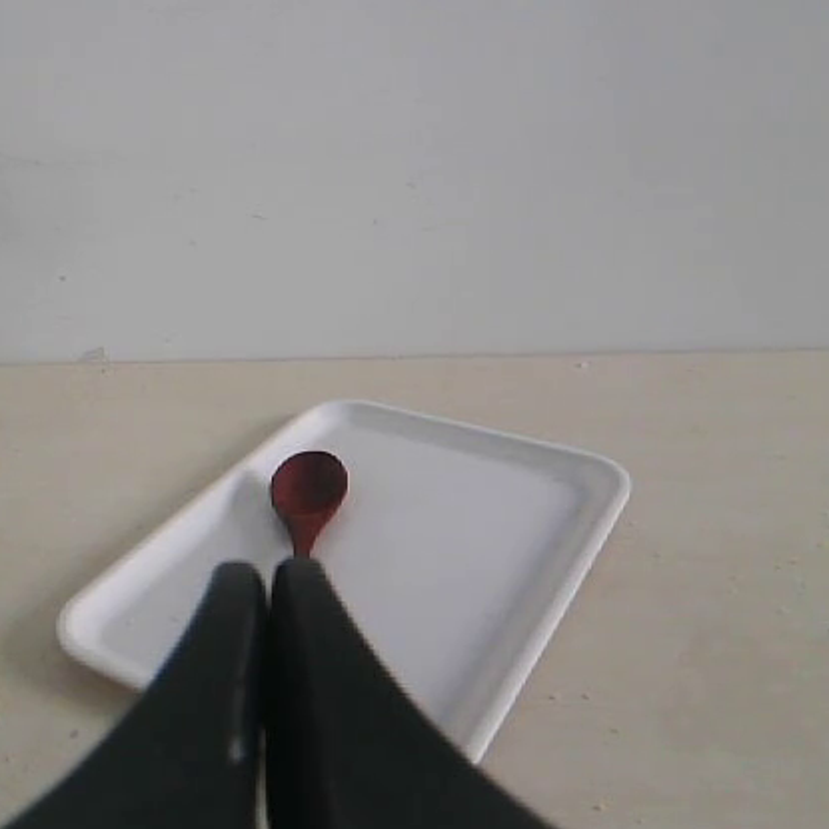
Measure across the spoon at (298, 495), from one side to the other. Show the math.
Real size ~ 3.9 cm
Edges: (272, 478), (331, 516)
Size in the image = sqrt((331 - 272)**2 + (516 - 478)**2) = 70 px
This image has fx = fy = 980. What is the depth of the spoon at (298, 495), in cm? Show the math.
Depth = focal length * real size / size in the image = 980 * 3.9 / 70 = 54.6 cm
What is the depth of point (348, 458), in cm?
57.8
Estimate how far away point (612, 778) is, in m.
0.36
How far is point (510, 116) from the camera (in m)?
0.62
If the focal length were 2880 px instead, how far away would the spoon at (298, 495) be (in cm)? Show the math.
Depth = focal length * real size / size in the image = 2880 * 3.9 / 70 = 160.5 cm
